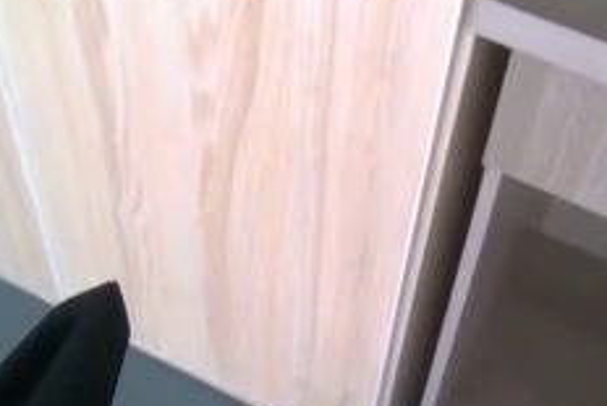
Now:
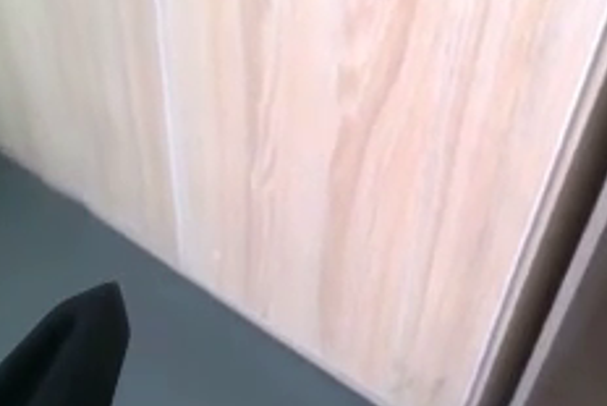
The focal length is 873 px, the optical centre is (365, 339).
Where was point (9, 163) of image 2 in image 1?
out of view
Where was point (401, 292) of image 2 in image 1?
[292, 312]
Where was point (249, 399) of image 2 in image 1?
out of view
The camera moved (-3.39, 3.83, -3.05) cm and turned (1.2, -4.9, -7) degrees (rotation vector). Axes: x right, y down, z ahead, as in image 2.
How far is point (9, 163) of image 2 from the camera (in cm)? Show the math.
Same point in image 1: out of view, so can't triangulate
Estimated depth ≈ 130.4 cm
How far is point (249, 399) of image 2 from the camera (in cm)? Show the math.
Same point in image 1: out of view, so can't triangulate
Estimated depth ≈ 114.4 cm
